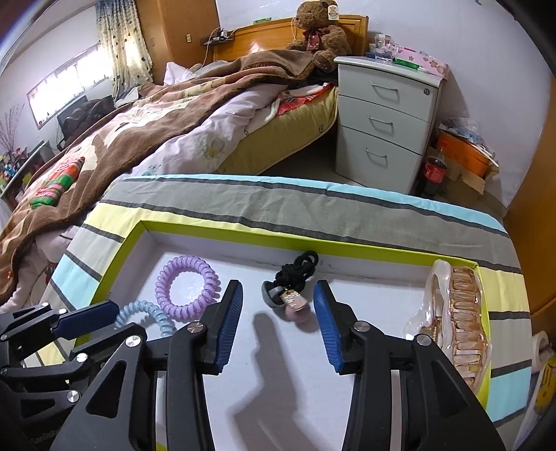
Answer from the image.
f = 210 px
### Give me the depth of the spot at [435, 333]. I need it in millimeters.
about 94 millimeters

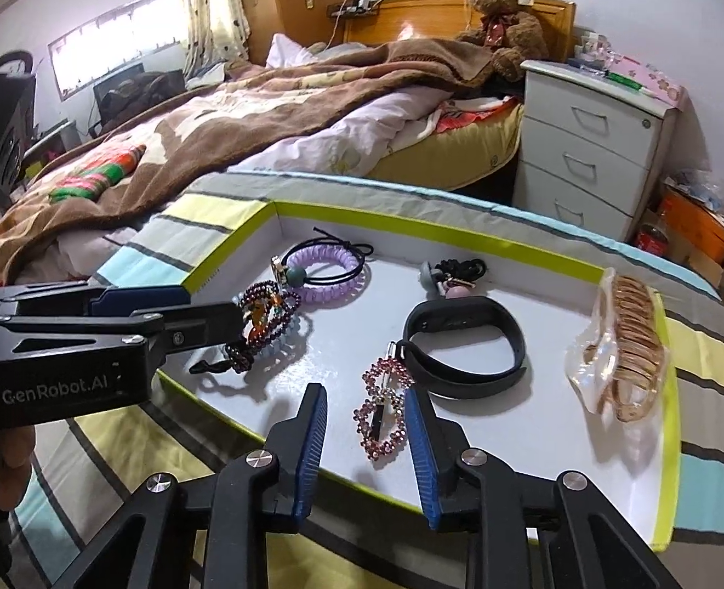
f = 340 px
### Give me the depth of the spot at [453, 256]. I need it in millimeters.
about 207 millimeters

